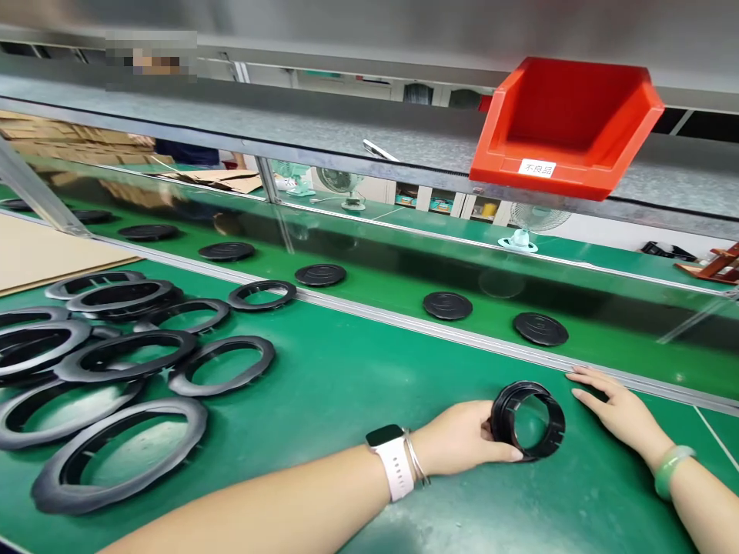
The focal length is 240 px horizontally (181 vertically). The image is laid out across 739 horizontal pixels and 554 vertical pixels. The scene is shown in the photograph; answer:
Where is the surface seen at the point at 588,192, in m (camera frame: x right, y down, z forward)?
(0.231, -0.123, 0.206)

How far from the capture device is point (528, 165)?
0.23 meters

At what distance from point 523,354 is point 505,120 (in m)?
0.51

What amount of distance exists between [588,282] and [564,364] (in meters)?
0.65

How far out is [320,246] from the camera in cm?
148.7

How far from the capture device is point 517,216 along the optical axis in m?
0.82

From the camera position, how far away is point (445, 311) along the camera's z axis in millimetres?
518

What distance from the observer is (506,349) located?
0.41 metres

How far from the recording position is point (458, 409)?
0.929 feet

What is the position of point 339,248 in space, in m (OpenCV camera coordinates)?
(-0.143, -0.201, 1.374)

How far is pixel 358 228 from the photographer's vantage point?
4.600ft

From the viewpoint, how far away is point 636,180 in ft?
0.82

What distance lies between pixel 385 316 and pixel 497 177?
15.31 inches

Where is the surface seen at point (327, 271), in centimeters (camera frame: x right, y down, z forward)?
(-9.9, -1.7, 66.8)

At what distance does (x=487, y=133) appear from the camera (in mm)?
231
